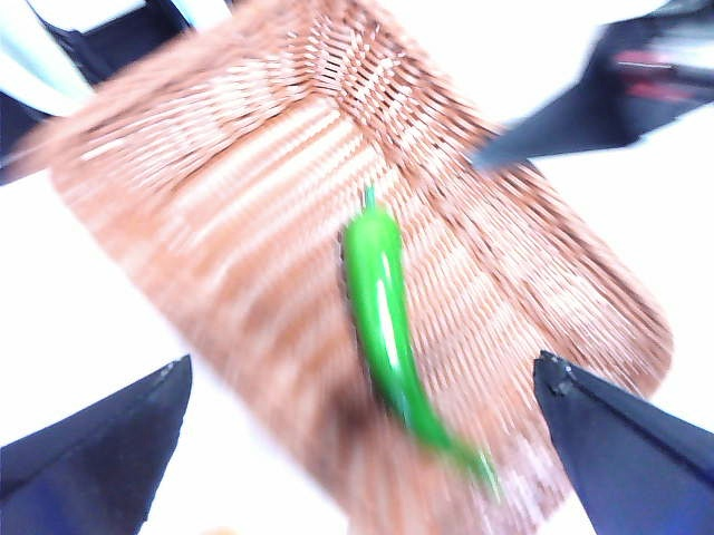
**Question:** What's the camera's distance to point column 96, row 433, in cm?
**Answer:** 8.1 cm

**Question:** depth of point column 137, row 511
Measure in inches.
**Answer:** 3.1 in

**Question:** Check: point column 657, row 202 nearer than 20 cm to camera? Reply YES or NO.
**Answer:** NO

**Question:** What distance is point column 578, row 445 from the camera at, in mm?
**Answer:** 85 mm

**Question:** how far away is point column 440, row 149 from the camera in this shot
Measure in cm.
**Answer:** 31.0 cm

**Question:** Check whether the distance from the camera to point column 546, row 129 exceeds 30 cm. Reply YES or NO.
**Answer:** NO

